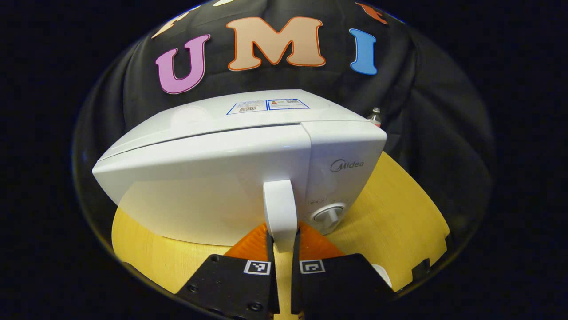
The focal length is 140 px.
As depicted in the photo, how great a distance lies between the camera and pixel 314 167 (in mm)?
98

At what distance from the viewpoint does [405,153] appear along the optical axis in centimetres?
64.8

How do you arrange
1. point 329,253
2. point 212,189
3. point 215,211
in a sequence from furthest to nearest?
point 215,211, point 212,189, point 329,253

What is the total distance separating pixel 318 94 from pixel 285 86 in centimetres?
13.0

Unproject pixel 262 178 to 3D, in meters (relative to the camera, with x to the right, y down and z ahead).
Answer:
(-0.015, 0.012, 0.097)

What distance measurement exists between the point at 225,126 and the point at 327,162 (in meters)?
0.082

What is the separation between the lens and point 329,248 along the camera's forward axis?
83 millimetres

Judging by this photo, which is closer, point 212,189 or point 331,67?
point 212,189

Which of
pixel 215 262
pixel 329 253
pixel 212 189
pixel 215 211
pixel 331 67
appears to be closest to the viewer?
pixel 215 262

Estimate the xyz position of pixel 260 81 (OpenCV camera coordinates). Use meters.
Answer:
(-0.081, -0.330, 0.422)

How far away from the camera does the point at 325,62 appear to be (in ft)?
1.250

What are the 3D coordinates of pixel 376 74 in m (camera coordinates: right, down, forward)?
(0.408, -0.437, 0.399)

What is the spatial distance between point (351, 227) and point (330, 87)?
1.742 ft

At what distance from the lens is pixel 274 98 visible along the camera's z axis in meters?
0.179

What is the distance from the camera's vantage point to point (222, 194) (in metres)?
0.104

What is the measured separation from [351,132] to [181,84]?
0.633 metres

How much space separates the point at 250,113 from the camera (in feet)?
0.402

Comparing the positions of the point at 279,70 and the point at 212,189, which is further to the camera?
the point at 279,70

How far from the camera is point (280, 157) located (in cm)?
8.7

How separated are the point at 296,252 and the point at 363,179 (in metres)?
0.094

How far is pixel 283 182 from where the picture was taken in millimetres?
101

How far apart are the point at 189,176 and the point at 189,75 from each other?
566 millimetres

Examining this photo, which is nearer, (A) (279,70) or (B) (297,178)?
(B) (297,178)
